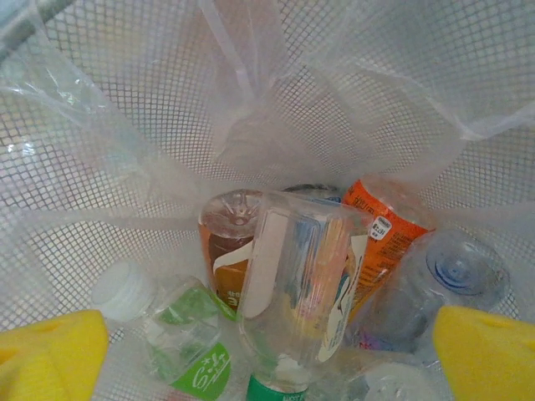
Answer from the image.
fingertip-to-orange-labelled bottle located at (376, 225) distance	137 mm
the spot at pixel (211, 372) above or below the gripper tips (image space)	below
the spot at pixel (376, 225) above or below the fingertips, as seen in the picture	above
